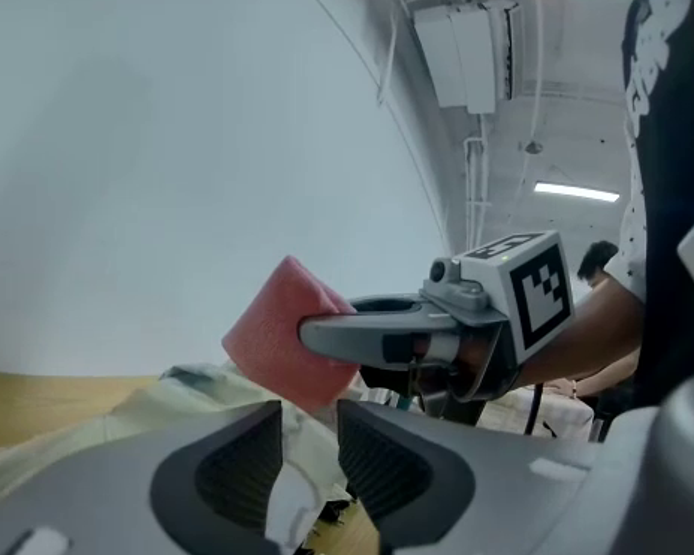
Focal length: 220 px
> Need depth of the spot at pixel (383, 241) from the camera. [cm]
124.4 cm
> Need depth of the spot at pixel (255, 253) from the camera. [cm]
53.5 cm
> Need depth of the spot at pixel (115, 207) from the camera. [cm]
25.9 cm
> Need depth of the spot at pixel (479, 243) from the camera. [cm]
433.2 cm
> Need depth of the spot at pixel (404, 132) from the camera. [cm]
141.8 cm
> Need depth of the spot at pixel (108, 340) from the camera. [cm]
26.0 cm
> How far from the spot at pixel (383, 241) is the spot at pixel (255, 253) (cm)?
84.1 cm
